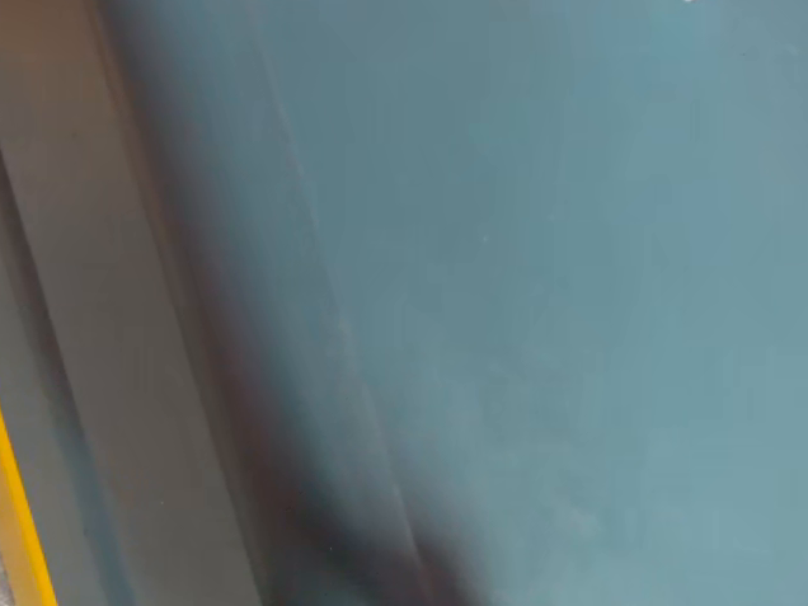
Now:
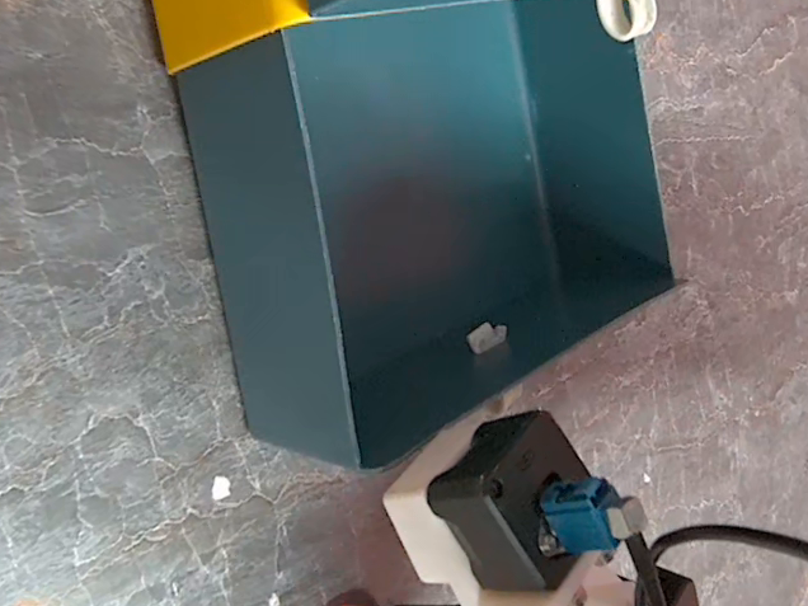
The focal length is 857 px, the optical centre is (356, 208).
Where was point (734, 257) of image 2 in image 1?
hidden
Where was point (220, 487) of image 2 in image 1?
out of view
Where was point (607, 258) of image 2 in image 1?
out of view
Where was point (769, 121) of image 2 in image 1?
hidden
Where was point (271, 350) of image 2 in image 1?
out of view
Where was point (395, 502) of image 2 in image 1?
out of view
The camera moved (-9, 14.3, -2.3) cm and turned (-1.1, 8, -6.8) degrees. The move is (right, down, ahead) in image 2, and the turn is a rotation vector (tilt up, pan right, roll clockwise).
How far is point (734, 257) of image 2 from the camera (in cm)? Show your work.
Same point in image 1: hidden, so can't triangulate
Depth by eye ≈ 52.7 cm
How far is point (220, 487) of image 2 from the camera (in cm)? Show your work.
Same point in image 1: out of view, so can't triangulate
Depth by eye ≈ 28.3 cm
